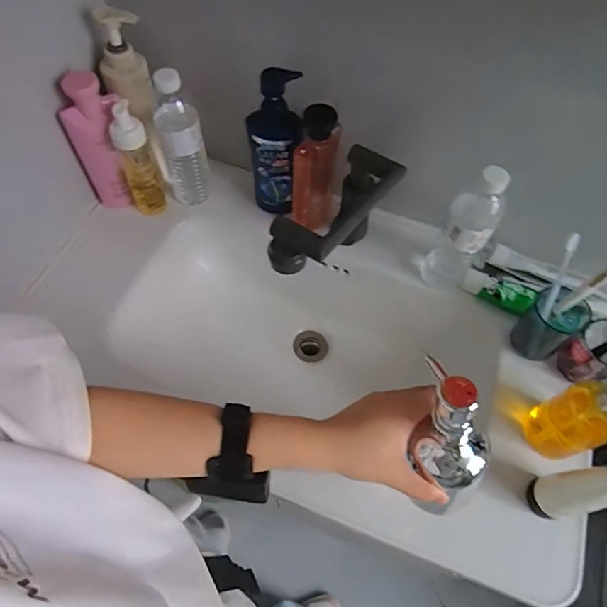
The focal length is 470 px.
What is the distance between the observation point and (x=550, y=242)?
0.692 m

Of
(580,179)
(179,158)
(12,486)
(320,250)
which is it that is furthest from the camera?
(179,158)

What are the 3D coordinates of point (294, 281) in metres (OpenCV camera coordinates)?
(-0.015, -0.036, 0.779)

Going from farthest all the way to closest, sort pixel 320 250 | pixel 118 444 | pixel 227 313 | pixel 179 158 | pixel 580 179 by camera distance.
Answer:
pixel 227 313 → pixel 179 158 → pixel 580 179 → pixel 320 250 → pixel 118 444

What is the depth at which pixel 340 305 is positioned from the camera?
0.784 m

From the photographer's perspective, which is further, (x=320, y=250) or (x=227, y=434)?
(x=320, y=250)

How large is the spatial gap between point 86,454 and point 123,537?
0.215 feet

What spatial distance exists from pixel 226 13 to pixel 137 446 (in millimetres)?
608

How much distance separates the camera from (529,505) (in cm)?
56.3

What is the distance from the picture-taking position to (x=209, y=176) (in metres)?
0.790

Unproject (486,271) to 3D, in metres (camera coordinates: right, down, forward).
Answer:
(0.273, -0.047, 0.700)

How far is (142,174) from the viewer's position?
2.294 ft

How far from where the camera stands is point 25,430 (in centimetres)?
28.7

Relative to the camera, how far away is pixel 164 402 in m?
0.368

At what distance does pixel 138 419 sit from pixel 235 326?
17.44 inches

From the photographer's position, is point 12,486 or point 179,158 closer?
point 12,486

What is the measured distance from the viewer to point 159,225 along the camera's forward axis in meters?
0.773

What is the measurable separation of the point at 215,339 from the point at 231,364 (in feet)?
0.172

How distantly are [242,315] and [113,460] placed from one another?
463 millimetres

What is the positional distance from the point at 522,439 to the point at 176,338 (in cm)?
53.4

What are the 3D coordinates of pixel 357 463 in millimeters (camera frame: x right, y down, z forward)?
(44, 132, 385)

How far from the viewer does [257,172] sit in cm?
71.6

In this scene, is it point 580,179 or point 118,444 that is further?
point 580,179
